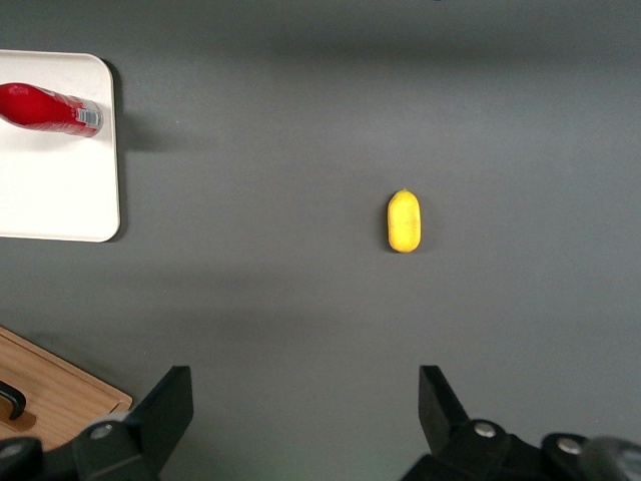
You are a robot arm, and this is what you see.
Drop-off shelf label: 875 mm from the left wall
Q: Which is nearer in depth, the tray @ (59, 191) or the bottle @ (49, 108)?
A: the bottle
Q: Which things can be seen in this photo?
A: There is a red bottle on a white tray, a small yellow oblong object, a wooden item with a black handle, and black gripper parts on a grey surface.
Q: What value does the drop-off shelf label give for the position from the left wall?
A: The label gives 875 mm.
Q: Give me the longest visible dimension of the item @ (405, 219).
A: 88 mm
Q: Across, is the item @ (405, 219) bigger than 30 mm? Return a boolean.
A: true
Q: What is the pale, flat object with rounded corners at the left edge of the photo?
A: It is a white tray.
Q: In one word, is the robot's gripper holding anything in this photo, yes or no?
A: No
